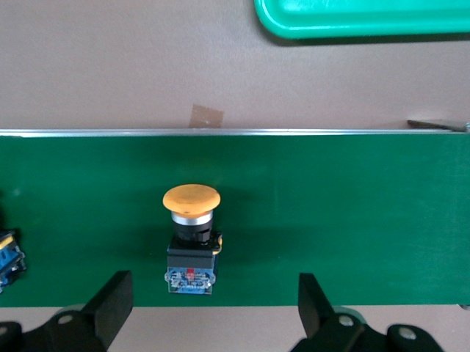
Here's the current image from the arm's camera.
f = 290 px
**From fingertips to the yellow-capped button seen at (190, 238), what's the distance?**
~41 millimeters

